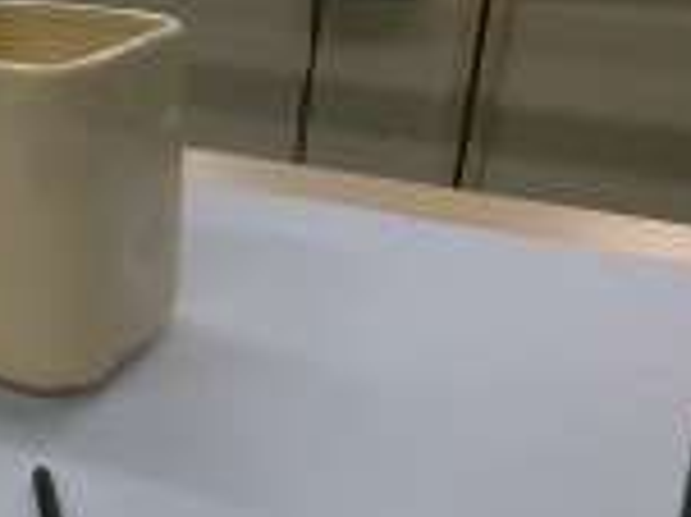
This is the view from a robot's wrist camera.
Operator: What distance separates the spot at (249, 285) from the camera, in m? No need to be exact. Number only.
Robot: 0.40
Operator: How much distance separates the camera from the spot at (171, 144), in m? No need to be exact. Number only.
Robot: 0.33
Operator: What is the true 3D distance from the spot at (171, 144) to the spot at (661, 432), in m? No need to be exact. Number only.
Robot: 0.18
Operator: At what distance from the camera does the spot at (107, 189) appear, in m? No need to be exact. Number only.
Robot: 0.29
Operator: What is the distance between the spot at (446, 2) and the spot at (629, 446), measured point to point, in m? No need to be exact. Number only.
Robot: 1.29
